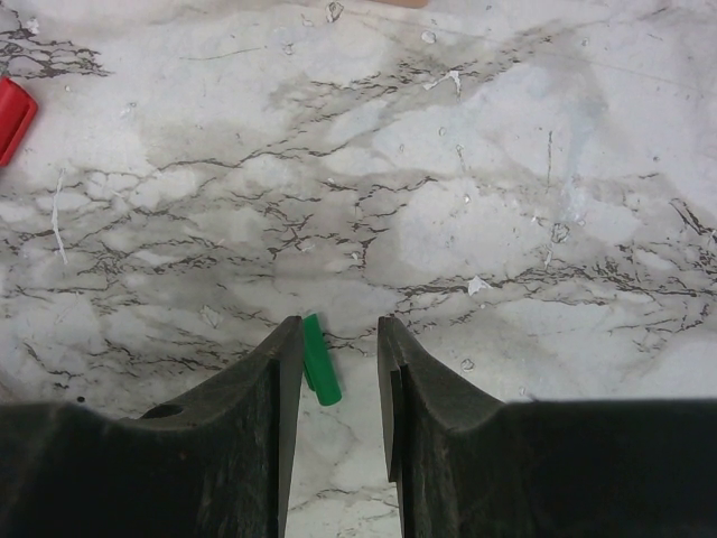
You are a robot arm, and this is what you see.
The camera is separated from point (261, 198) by 0.20 m.
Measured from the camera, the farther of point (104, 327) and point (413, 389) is point (104, 327).
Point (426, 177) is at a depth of 0.19 m.
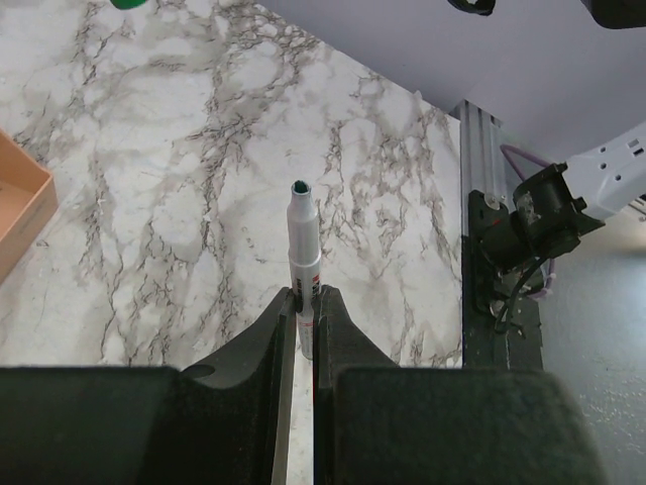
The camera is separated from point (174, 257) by 0.35 m.
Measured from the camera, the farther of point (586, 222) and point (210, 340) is point (586, 222).
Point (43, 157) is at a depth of 0.34 m.
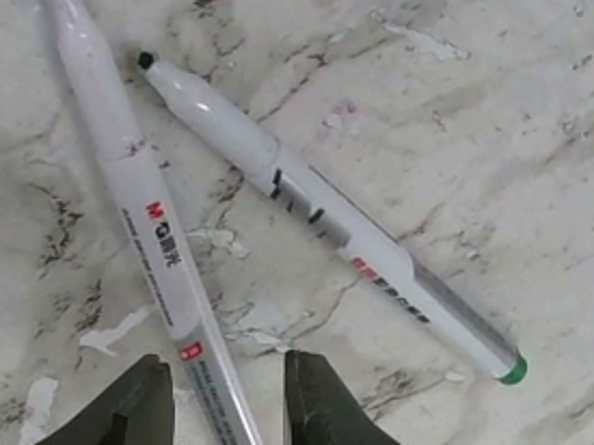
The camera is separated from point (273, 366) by 0.20 m.
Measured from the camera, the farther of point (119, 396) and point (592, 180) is point (592, 180).
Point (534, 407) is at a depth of 0.24 m.
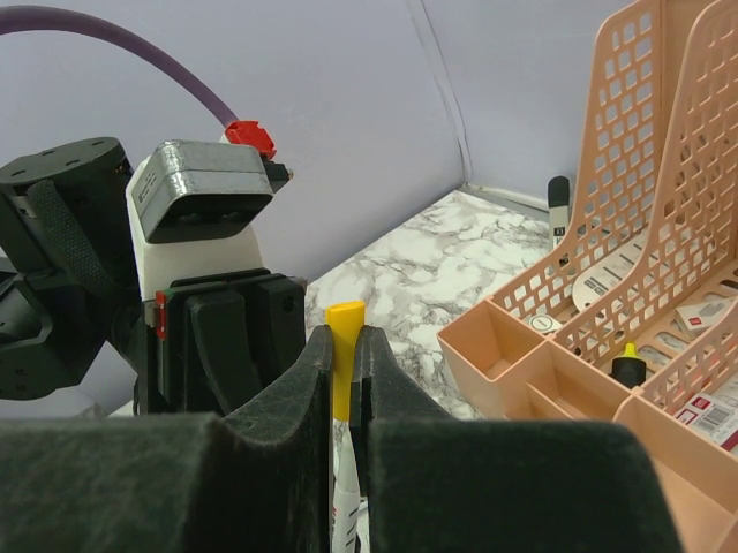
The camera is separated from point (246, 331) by 0.19 m.
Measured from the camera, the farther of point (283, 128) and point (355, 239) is point (355, 239).
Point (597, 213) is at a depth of 0.47 m.
